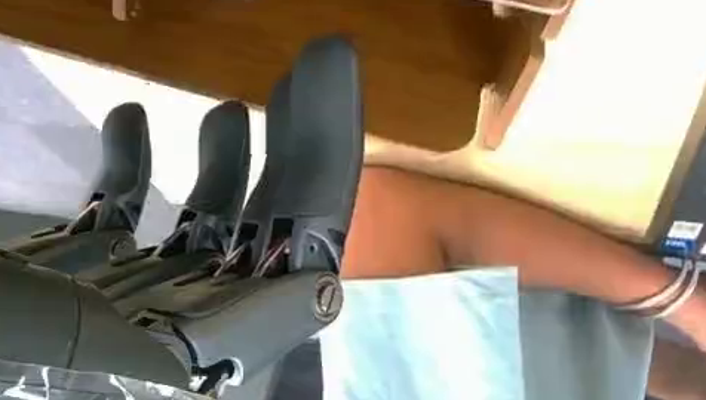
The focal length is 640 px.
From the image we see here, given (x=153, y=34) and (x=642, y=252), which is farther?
(x=642, y=252)

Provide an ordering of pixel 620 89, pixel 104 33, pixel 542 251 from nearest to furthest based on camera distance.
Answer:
pixel 104 33 < pixel 620 89 < pixel 542 251

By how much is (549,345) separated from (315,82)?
1.278 ft

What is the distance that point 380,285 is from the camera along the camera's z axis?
391mm

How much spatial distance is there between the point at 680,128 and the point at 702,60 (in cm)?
5.9

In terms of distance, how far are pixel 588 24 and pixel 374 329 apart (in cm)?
20.6

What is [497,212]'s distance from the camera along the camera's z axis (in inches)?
18.10

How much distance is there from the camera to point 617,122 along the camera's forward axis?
37.6 centimetres

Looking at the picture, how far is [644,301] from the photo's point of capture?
18.91 inches

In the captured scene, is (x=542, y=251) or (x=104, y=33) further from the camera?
(x=542, y=251)

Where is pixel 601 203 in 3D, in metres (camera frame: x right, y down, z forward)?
(0.168, 0.002, 0.461)

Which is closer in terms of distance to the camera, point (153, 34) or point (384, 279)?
point (153, 34)

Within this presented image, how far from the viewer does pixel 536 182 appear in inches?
17.88

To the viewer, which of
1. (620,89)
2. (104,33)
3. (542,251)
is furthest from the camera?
(542,251)

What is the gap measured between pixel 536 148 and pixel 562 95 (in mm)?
59

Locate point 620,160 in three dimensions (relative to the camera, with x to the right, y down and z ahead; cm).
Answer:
(16.2, -2.5, 41.0)

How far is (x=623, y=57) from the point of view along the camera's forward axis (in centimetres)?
32.8

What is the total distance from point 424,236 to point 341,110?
0.308 meters

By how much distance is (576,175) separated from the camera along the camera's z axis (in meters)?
0.437

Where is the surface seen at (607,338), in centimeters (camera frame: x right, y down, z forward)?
(17.9, 9.8, 48.7)

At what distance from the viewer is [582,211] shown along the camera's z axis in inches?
18.76

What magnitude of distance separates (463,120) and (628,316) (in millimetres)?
363

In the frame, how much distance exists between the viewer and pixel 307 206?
0.444ft
